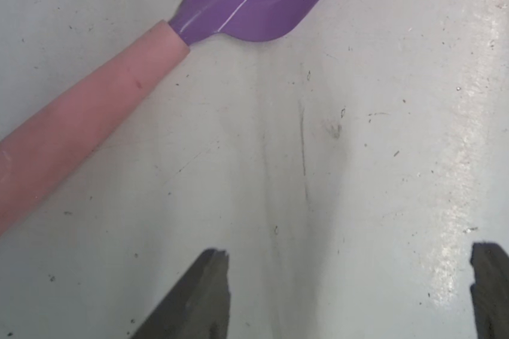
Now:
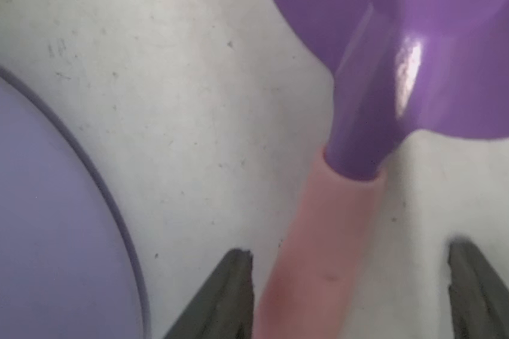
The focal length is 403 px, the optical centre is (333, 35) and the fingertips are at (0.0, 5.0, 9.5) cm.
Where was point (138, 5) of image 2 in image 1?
out of view
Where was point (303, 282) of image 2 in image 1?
[122, 80]
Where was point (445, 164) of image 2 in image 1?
[218, 57]
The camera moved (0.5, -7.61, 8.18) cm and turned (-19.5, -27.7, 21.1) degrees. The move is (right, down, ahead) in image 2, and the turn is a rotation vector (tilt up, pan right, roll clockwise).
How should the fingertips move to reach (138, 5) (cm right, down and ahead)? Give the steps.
Match in image 1: out of view, so can't triangulate
Depth by eye: about 11.1 cm
Right of the camera = (x - centre x) * depth / focal length = (138 - 333) * 11.1 / 403 = -5.4 cm
Down from the camera = (y - centre y) * depth / focal length = (5 - 35) * 11.1 / 403 = -0.8 cm
From the fingertips = (right, down, depth) - fingertips = (-5.4, -0.8, 11.1) - (0.0, 5.0, 9.5) = (-5.4, -5.8, 1.6) cm
Between the fingers? no
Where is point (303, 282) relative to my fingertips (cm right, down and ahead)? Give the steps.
Match in image 1: (122, 80)
Lens distortion: small
Without the rotation = (122, 80) rotated by (19.5, 27.7, -21.1) degrees = (333, -24)
Disparity in y = -24 - 282 = -306 px
Pixels from centre = -24 - 35 = -59 px
Depth = (focal length * move down - pixels from centre * move ahead) / disparity = (403 * (-7.61) - (-59) * 8.18) / (-306) = (-3066.83 - (-482.62)) / (-306) = -2584.21 / (-306) = 8.4 cm
Right of the camera: about -0.6 cm
Down from the camera: about 4.9 cm
From the fingertips = (right, down, depth) - fingertips = (-0.6, 4.9, 8.4) - (0.0, 5.0, 9.5) = (-0.6, -0.1, -1.1) cm
Between the fingers? yes
